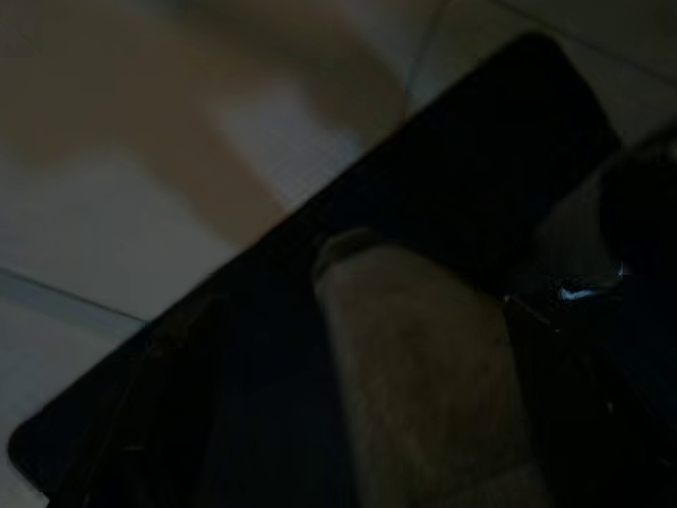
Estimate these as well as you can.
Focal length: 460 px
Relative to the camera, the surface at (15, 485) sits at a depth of 0.518 metres.
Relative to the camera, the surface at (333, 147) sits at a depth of 0.549 metres.
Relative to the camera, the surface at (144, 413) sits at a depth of 0.069 metres.
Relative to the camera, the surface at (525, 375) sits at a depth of 0.098 metres.
